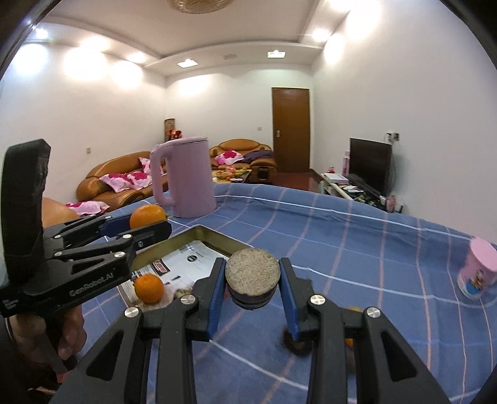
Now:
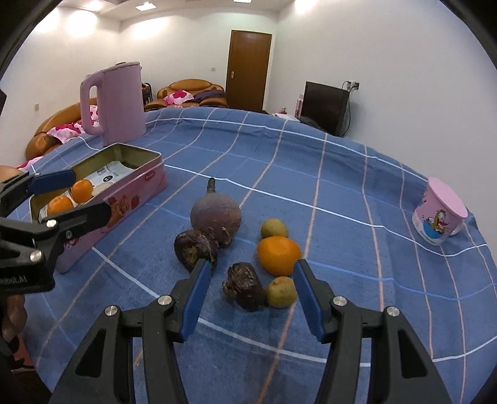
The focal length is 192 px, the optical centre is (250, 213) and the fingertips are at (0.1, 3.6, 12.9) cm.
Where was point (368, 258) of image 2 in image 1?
[421, 326]
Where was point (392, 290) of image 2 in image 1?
[437, 349]
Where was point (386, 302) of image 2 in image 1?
[432, 360]
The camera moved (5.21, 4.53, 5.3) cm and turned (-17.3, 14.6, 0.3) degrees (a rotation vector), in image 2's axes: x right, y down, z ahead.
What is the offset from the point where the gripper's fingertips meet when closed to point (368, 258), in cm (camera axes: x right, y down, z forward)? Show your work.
In image 1: (421, 326)
Lens distortion: too large to triangulate
Estimated depth ≈ 18.3 cm
Right of the camera ≈ 13.4 cm
Down from the camera ≈ 5.0 cm
From the fingertips = (right, down, depth) − fingertips = (13.4, 5.0, 18.3) − (0.1, 3.6, 12.9) = (13.3, 1.4, 5.4) cm
Is that point where the fingertips would close? no
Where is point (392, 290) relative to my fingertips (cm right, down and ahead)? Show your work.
In image 1: (437, 349)
Lens distortion: too large to triangulate
Estimated depth ≈ 14.5 cm
Right of the camera ≈ 14.6 cm
Down from the camera ≈ 7.9 cm
From the fingertips = (right, down, depth) − fingertips = (14.6, 7.9, 14.5) − (0.1, 3.6, 12.9) = (14.5, 4.3, 1.6) cm
Is that point where the fingertips would close? no
